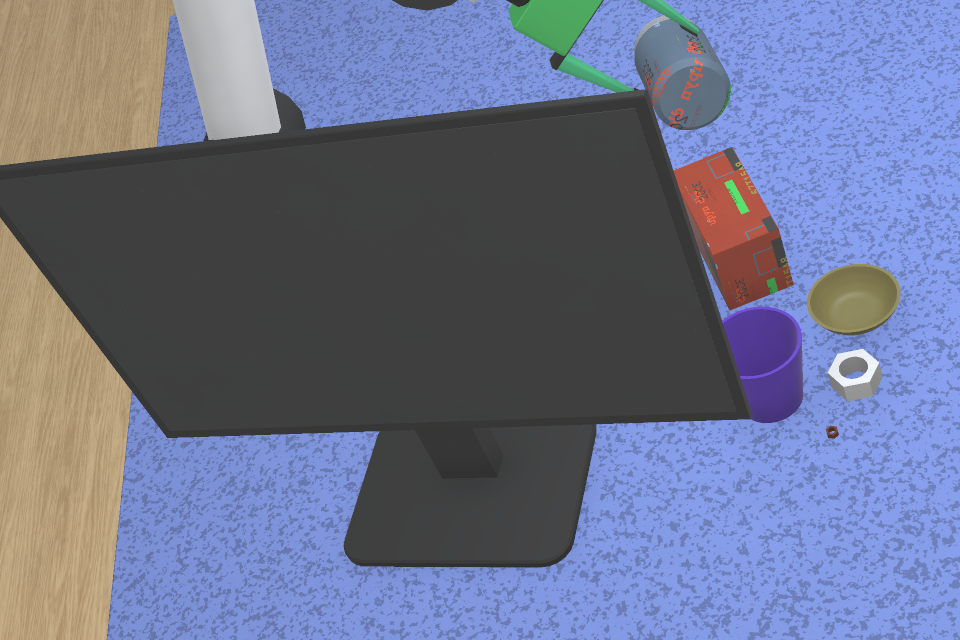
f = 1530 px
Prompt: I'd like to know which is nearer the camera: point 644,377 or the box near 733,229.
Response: point 644,377

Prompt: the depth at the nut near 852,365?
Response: 4.4 feet

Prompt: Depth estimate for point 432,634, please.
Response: 4.3 feet

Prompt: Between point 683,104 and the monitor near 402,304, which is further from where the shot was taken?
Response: point 683,104

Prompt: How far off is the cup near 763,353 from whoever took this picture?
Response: 4.5 feet

